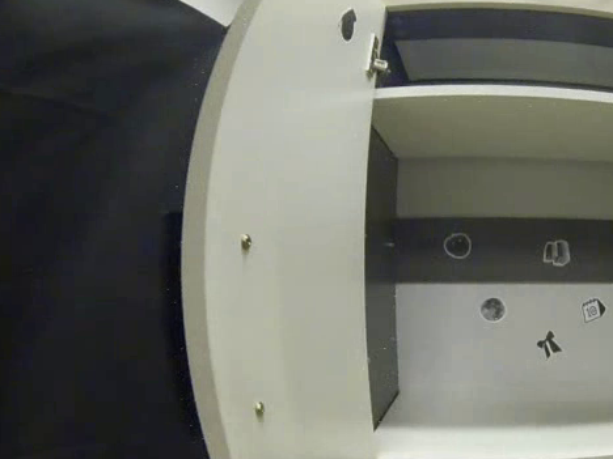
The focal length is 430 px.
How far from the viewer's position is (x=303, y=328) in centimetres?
27.5

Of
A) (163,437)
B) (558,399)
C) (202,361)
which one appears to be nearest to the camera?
(202,361)

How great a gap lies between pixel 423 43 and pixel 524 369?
609mm

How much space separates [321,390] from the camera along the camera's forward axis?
287 mm

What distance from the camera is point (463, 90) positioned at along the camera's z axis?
41.5 centimetres

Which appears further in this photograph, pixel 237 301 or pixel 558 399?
pixel 558 399

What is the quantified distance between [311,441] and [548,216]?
1.770 feet

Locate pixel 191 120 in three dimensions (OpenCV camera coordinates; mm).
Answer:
(-326, -324, 1054)

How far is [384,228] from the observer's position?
590 millimetres

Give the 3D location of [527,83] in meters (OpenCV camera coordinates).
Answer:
(0.346, -0.312, 0.626)

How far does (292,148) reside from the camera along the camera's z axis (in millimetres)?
274

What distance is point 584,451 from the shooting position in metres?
0.304

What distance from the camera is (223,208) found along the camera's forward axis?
0.202m

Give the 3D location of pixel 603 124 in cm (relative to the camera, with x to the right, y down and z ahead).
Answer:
(34.4, -17.1, 41.5)

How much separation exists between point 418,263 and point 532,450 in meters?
0.375

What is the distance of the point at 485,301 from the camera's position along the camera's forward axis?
0.598 m

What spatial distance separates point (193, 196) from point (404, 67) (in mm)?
564

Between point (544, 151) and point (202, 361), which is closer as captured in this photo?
point (202, 361)

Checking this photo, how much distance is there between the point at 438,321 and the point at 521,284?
151 millimetres

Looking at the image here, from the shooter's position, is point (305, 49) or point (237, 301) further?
point (305, 49)

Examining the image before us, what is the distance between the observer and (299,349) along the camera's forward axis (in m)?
0.265

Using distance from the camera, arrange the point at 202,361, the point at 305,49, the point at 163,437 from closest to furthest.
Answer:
the point at 202,361, the point at 305,49, the point at 163,437

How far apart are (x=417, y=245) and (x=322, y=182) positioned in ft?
1.223
